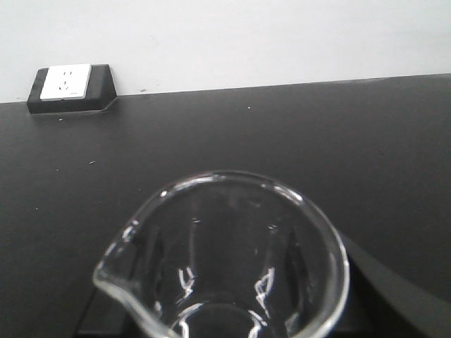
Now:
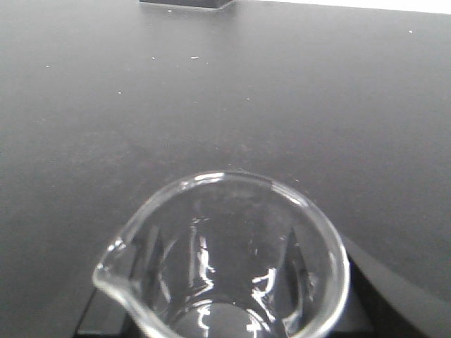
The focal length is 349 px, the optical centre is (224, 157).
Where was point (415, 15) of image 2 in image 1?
[254, 90]
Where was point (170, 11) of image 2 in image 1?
[61, 120]
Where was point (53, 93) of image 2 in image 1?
out of view
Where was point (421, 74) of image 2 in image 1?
[258, 140]
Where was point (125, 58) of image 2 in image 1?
[31, 174]
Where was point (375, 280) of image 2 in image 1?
on the gripper
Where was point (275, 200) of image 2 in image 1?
moved
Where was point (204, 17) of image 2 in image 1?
[93, 120]
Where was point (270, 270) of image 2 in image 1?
moved
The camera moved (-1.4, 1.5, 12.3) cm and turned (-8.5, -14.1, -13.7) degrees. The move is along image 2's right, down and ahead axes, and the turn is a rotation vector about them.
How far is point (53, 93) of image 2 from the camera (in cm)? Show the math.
Same point in image 1: out of view, so can't triangulate
Depth ≈ 33.2 cm
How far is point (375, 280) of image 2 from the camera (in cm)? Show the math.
Same point in image 1: it moves with the camera, so can't triangulate
Depth ≈ 8.0 cm
